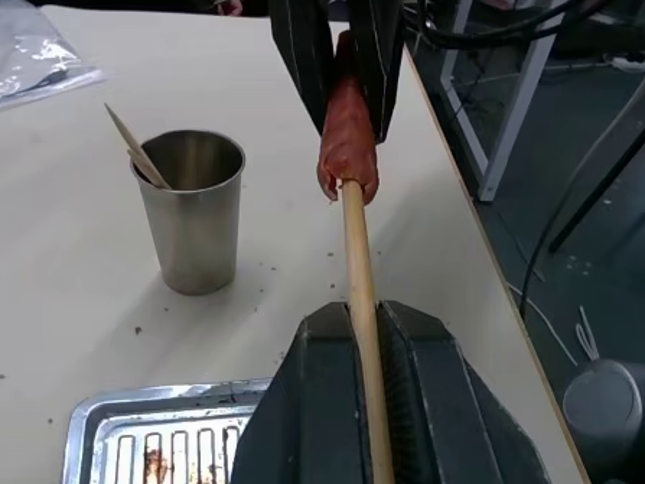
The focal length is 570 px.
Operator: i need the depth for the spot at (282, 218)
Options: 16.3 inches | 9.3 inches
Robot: 16.3 inches
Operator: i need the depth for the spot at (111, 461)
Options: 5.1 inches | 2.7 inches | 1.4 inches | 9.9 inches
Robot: 9.9 inches
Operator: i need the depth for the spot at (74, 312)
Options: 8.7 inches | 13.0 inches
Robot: 13.0 inches
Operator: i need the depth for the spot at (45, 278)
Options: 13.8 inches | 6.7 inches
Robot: 13.8 inches
